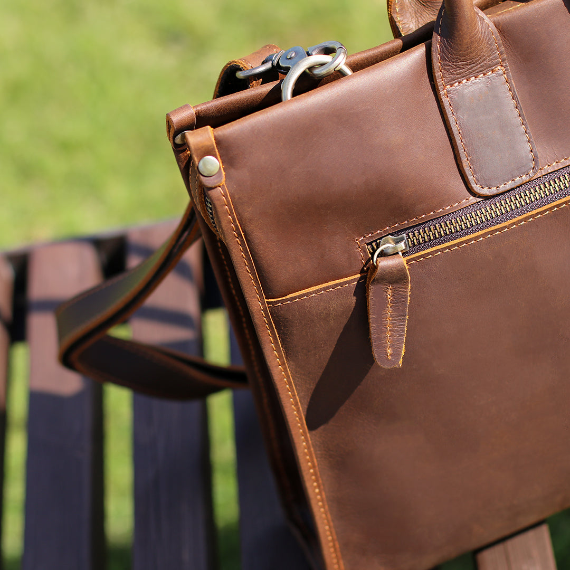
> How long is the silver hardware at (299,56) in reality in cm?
5.4
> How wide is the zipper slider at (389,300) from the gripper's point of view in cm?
2.0
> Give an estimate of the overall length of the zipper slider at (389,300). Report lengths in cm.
6.5
